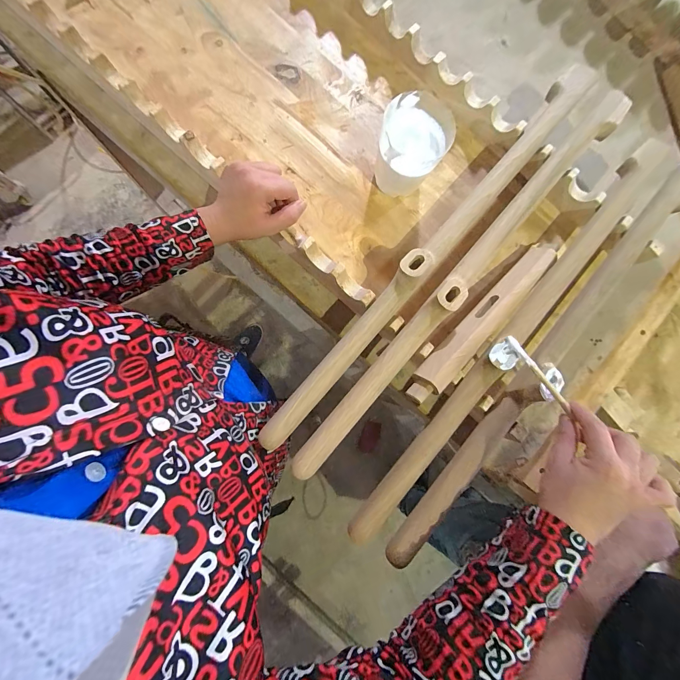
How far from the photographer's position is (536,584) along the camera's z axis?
27.1cm

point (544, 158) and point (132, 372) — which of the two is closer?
point (132, 372)

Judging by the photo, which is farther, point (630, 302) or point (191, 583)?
point (630, 302)

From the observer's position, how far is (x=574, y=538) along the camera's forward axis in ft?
0.919

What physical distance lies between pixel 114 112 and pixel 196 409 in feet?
1.546

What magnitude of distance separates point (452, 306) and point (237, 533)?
1.022ft

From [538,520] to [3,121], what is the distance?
213.8 cm

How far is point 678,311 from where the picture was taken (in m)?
0.656

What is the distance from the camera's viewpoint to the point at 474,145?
0.482 metres

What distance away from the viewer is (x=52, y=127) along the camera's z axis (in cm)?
130.3

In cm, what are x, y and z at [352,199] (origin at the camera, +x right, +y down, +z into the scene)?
(1.8, -20.5, 45.4)

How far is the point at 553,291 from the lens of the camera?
41.5cm

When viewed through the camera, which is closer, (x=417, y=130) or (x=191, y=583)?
(x=191, y=583)

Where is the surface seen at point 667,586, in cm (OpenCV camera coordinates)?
(47.4, 35.7, 45.2)

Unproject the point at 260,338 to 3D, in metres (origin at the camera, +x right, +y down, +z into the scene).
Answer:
(-0.336, -0.006, 1.314)

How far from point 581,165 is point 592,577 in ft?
2.089

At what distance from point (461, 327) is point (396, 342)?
0.090 meters

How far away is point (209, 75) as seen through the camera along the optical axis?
44.8 cm

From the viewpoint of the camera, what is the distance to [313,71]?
0.469 m

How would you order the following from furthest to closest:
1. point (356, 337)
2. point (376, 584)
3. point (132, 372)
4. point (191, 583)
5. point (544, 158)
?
point (376, 584) → point (544, 158) → point (356, 337) → point (132, 372) → point (191, 583)

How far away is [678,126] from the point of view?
536mm

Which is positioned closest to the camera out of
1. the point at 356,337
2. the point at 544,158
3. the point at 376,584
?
the point at 356,337

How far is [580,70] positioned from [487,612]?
677 millimetres
